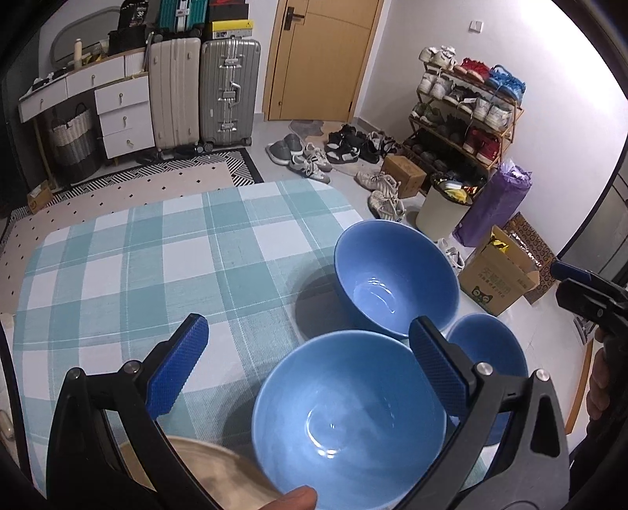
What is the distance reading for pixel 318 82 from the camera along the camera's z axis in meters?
1.998

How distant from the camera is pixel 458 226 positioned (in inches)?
59.07

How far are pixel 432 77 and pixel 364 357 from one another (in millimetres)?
1902

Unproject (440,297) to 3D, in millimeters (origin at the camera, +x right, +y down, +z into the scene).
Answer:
(203, 82, 318)

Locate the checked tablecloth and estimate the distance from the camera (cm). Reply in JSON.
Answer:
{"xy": [165, 255], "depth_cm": 36.5}

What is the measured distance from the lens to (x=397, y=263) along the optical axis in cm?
38.1

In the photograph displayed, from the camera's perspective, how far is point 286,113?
218.1cm

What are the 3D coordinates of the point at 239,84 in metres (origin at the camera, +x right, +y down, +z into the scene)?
(-0.452, -1.063, 1.293)

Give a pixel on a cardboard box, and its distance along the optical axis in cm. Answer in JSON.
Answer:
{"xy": [499, 278], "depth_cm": 97.9}

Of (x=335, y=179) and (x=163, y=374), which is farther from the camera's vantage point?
(x=335, y=179)

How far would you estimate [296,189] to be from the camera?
55.8 centimetres

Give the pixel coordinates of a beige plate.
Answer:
[212, 471]

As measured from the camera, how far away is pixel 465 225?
1.422 meters

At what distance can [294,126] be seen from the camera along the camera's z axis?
2266mm

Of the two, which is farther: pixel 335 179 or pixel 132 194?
pixel 335 179

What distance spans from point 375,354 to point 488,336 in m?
0.225

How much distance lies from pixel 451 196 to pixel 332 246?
1.082 m

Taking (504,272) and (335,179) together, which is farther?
(335,179)

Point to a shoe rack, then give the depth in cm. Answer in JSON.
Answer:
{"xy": [467, 113], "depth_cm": 115.7}

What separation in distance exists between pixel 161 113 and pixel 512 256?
235.4cm

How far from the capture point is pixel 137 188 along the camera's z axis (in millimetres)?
1253
